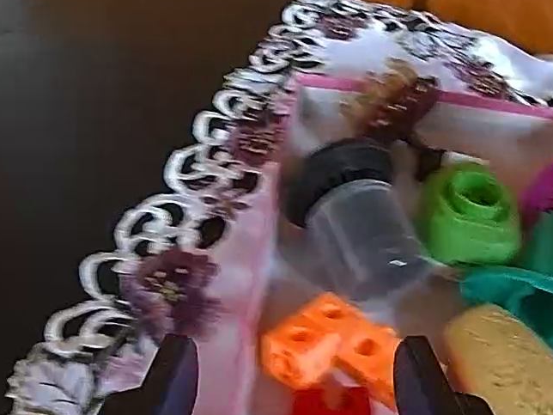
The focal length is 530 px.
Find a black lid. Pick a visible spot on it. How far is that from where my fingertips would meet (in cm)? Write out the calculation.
Where the fingertips would meet: at (291, 346), depth ≈ 13.1 cm
Black lid: at (347, 161), depth ≈ 23.5 cm
Ahead = object depth − fingertip depth = 23.5 − 13.1 = 10.4 cm
Right of the fingertips ≈ 2.5 cm
Down from the fingertips ≈ -5.6 cm
Total distance = √(ahead² + right² + down²) = √(10.4² + 2.5² + (-5.6)²) = 12.1 cm
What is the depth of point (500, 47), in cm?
47.4
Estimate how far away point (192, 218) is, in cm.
28.2
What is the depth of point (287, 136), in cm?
29.8
